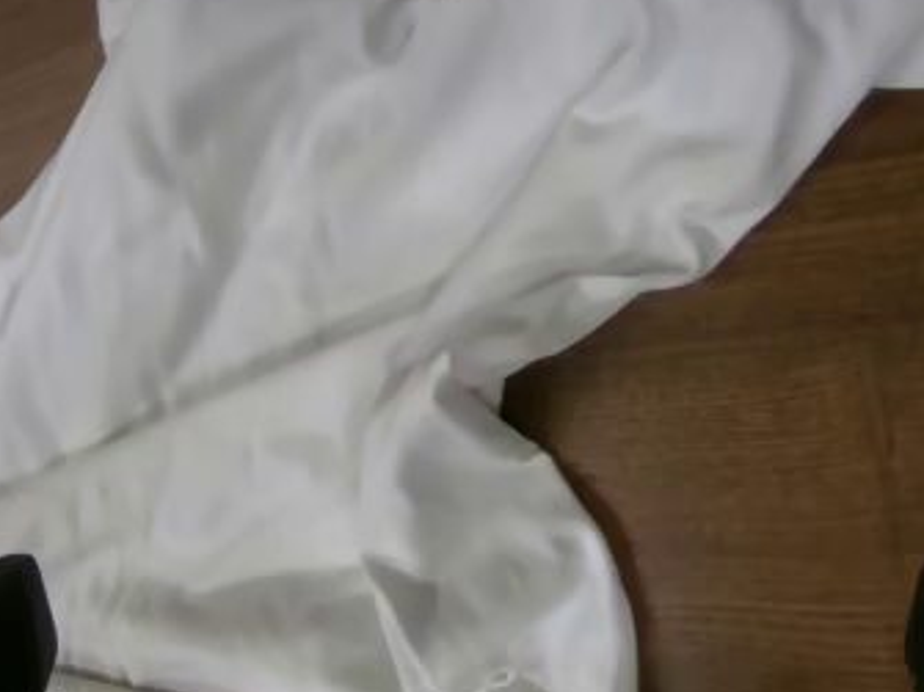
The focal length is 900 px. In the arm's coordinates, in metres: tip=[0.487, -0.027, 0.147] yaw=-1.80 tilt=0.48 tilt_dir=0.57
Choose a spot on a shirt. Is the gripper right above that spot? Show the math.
Shirt: pixel (315, 279)
Going straight down, the gripper lands at: (704, 350)
Offset right in the picture ≈ -0.122 m
Offset up in the picture ≈ 0.013 m
Picture right, in the arm's axes = (cos(yaw), sin(yaw)) = (cos(-1.80), sin(-1.80)) = (-0.227, -0.974)
Picture up, in the arm's axes = (-sin(yaw), cos(yaw)) = (0.974, -0.227)
Move = offset right * picture right + offset up * picture up = -0.122 * (-0.227, -0.974) + 0.013 * (0.974, -0.227) = (0.040, 0.116) m
New position = tip + move = (0.487, -0.027) + (0.040, 0.116) = (0.527, 0.089) m
Distance to move = sqrt(0.040^2 + 0.116^2) = 0.123 m
Lined up (within 0.02 m)? 0.123 >= 0.02, so no
